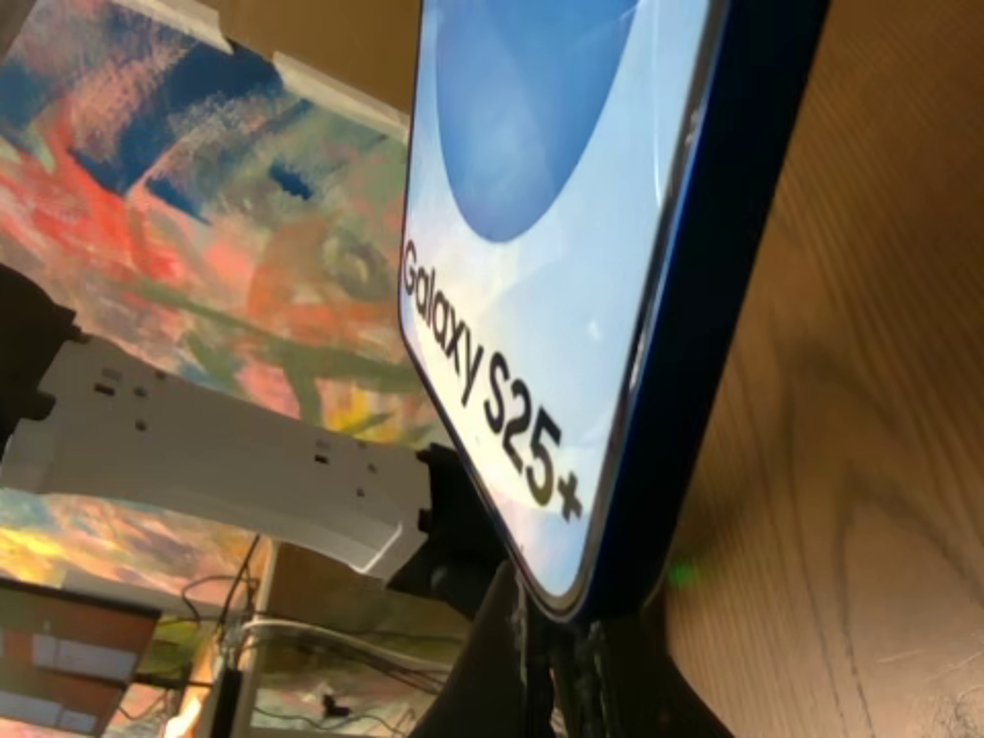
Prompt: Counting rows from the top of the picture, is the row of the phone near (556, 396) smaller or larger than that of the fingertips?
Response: smaller

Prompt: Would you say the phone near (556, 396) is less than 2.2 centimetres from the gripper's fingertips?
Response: no

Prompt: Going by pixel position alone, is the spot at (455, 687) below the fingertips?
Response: yes

